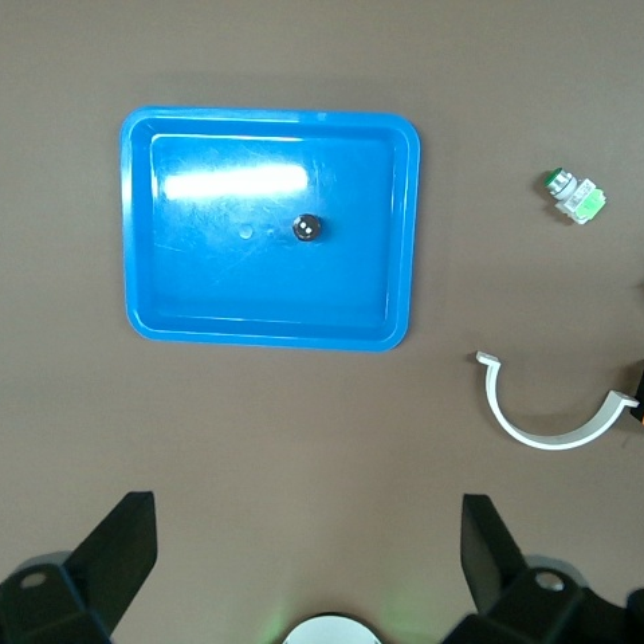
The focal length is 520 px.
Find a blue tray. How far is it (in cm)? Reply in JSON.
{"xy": [219, 181], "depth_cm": 60.6}
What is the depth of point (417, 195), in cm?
59.9
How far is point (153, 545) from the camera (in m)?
0.154
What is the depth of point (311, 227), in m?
0.568
